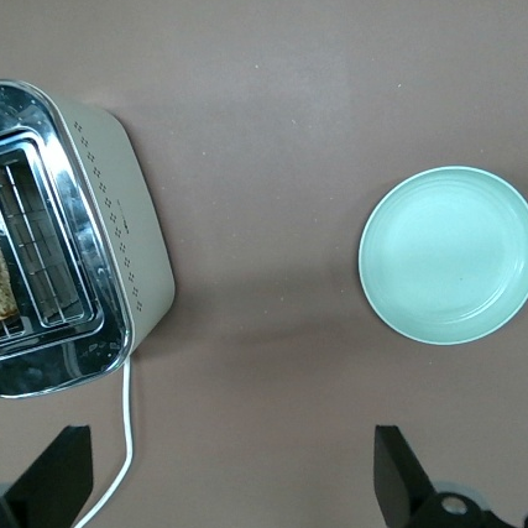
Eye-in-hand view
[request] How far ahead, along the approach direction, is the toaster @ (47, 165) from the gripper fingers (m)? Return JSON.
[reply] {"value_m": 0.21}
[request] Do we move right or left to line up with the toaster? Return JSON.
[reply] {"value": "left"}
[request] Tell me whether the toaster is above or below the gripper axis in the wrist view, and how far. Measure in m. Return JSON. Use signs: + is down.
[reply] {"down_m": -0.11}
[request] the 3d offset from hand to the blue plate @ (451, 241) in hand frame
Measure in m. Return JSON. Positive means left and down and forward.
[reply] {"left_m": -0.22, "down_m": -0.04, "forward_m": 0.38}
